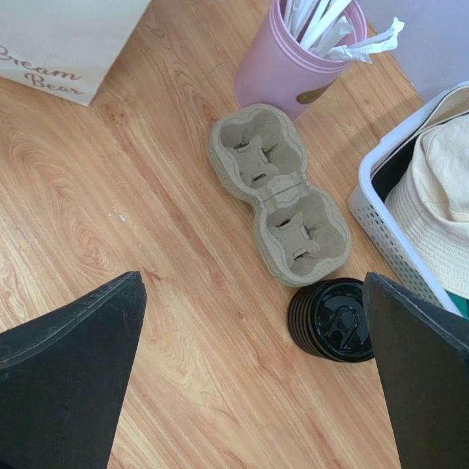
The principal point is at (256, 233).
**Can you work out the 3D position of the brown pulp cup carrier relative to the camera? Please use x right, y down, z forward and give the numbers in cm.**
(0.1, -10.5, 52.5)

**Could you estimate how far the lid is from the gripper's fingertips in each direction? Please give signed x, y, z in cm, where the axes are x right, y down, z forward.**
(8.9, 7.5, 30.3)

